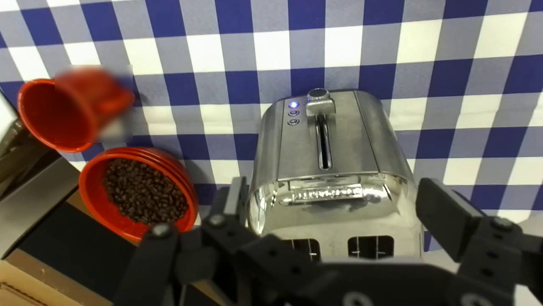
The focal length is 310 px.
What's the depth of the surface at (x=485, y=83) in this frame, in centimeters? About 35.9 centimeters.
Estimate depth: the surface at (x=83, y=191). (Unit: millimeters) Roughly 430 millimeters from the viewpoint.
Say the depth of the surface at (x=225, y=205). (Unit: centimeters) 12.8 centimeters, roughly.
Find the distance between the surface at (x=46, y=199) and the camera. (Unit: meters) Roughly 1.020 meters.
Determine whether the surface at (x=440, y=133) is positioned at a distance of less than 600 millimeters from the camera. Yep.
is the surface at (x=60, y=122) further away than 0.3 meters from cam Yep.
